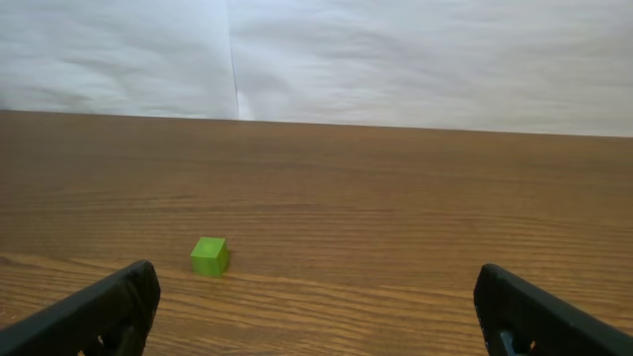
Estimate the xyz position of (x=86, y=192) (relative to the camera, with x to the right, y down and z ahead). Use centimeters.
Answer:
(-31.4, 1.5, 43.7)

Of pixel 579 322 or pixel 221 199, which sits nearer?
pixel 579 322

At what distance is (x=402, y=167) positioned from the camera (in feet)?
1.625

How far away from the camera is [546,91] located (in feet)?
1.829

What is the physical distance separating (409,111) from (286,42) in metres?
0.257

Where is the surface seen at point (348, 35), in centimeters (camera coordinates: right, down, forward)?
(5.4, -24.8, 54.5)

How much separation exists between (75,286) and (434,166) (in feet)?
1.550

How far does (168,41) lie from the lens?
1.918 feet

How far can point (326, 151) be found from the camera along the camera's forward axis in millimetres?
537

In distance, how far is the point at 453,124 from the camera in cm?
60.8

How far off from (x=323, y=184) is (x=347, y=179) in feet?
0.120

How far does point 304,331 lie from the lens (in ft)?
0.882

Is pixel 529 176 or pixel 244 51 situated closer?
pixel 529 176

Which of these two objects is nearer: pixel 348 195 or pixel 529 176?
pixel 348 195

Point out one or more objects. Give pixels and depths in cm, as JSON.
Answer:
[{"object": "pale wall", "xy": [396, 59], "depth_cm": 55.7}, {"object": "green cube", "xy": [210, 256], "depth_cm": 30.5}]

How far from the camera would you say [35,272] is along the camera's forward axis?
321 mm

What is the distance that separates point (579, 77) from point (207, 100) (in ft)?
2.190

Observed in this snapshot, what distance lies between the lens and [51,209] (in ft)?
1.332
